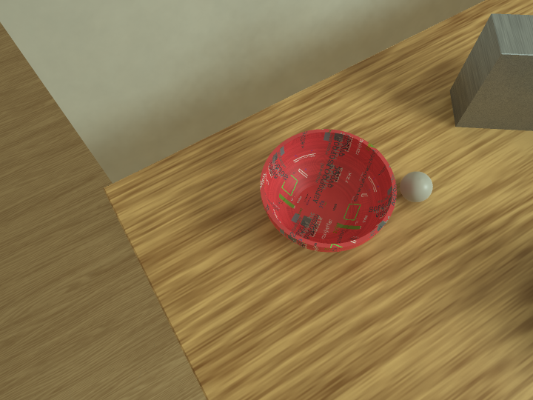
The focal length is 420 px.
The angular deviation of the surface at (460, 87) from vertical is 0 deg.
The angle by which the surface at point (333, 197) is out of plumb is 90 deg.
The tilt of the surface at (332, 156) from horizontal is 56 deg.
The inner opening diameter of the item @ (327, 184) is 0.148 m.
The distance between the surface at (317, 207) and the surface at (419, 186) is 0.128 m.
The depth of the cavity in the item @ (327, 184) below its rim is 0.064 m.
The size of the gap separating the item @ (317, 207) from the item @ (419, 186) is 0.032 m.
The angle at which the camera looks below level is 63 deg.
